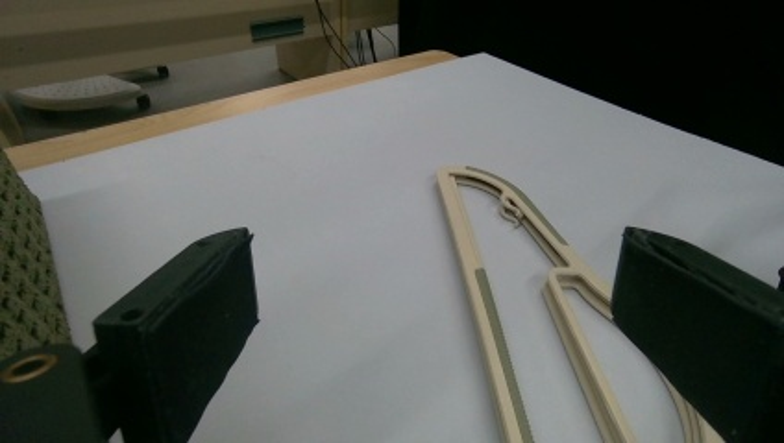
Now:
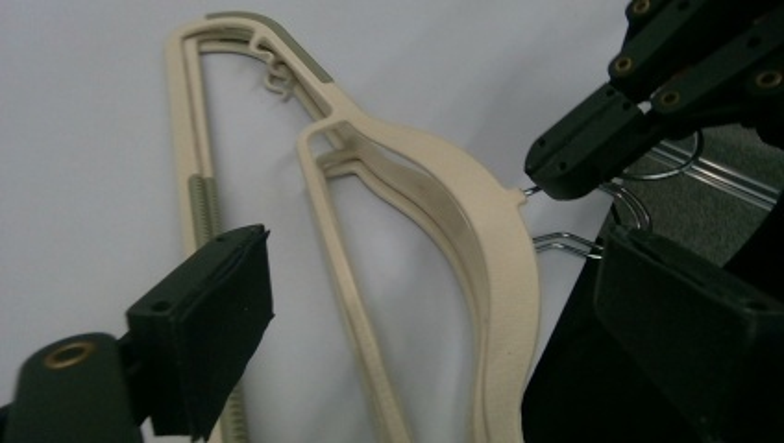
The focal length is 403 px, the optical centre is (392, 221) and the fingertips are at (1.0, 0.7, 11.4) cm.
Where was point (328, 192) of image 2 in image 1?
[575, 317]
